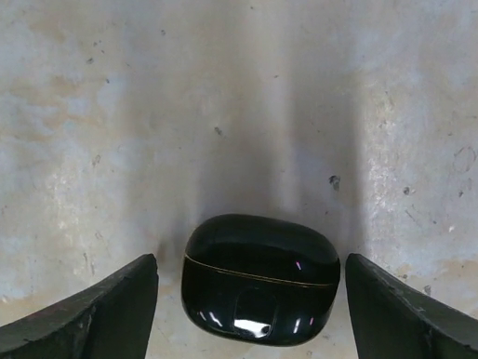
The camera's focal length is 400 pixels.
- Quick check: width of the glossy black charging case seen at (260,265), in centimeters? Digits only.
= 5.1
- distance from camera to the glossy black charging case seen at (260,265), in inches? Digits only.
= 5.1
